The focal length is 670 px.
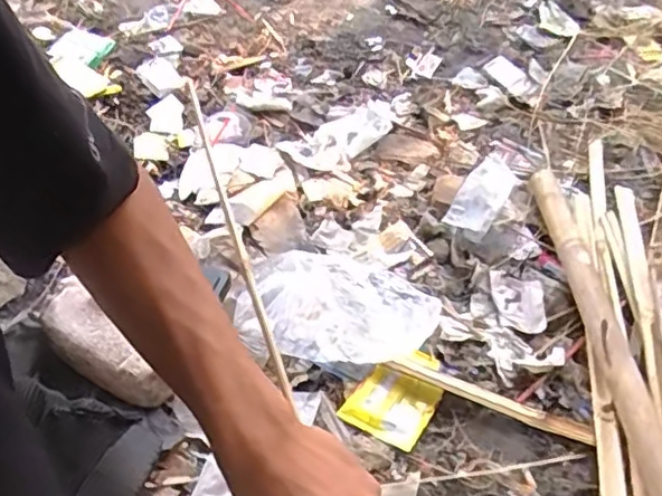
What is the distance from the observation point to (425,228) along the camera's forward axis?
1.078 meters

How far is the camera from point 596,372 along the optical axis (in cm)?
86.3

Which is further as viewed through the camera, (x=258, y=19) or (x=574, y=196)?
(x=258, y=19)

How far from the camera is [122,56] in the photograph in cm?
136.6

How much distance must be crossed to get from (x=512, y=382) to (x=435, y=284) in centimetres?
18.6

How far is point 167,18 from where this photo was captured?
1476 millimetres

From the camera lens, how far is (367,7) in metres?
1.489

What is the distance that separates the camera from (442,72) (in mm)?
1368

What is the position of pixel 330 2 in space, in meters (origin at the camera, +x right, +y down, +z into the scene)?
(-0.002, -0.556, 1.530)

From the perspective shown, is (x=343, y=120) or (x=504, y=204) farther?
(x=343, y=120)

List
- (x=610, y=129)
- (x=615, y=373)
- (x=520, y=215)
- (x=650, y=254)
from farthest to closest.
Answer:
(x=610, y=129), (x=520, y=215), (x=650, y=254), (x=615, y=373)

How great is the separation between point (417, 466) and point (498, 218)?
1.423 ft

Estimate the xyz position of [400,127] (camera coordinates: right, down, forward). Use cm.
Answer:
(12.8, -22.1, 124.9)

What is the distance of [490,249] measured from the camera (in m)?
1.047

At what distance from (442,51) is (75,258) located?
113.1 cm

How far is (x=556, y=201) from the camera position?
1.051m

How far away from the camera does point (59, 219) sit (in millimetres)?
415

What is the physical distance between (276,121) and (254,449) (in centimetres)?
95.2

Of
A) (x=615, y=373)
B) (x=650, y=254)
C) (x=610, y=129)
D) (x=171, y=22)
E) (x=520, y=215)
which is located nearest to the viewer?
(x=615, y=373)

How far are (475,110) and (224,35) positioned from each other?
0.565 m

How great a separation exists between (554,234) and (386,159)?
0.322 m

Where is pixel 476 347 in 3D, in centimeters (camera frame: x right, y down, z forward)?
(20.1, 13.8, 94.3)
